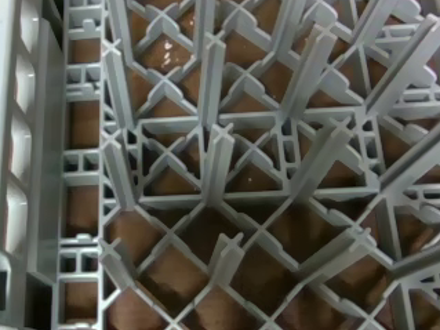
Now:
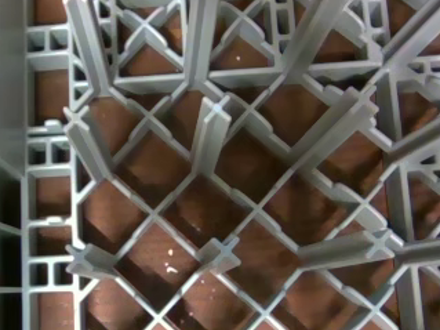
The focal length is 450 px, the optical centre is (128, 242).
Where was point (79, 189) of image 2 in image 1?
[105, 297]
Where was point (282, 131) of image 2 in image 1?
[292, 246]
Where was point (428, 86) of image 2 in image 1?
[422, 211]
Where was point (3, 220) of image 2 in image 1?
[35, 326]
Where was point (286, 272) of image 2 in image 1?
out of view
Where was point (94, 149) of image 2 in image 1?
[119, 264]
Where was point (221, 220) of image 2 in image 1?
[236, 327]
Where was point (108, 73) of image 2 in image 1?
[134, 193]
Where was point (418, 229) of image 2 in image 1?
out of view
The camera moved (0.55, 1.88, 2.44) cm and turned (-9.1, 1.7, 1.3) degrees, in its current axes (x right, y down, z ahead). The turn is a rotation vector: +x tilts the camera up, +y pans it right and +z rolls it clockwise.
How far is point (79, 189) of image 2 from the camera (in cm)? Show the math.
Same point in image 1: (105, 297)
Lens distortion: small
Corrected for the turn = (105, 297) rotated by (9.1, -1.7, -1.3) degrees = (92, 226)
Parallax in y = 226 - 189 = 37 px
Pixels from centre = 226 - 242 = -16 px
Depth = (focal length * move down - pixels from centre * move ahead) / parallax = (450 * 1.88 - (-16) * 2.44) / 37 = (846 - (-39.04)) / 37 = 885.04 / 37 = 23.9 cm
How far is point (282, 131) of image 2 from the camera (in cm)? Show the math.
Same point in image 1: (292, 246)
Lens distortion: small
Corrected for the turn = (292, 246) rotated by (9.1, -1.7, -1.3) degrees = (278, 171)
Parallax in y = 171 - 131 = 40 px
Pixels from centre = 171 - 242 = -71 px
Depth = (focal length * move down - pixels from centre * move ahead) / parallax = (450 * 1.88 - (-71) * 2.44) / 40 = (846 - (-173.24)) / 40 = 1019.24 / 40 = 25.5 cm
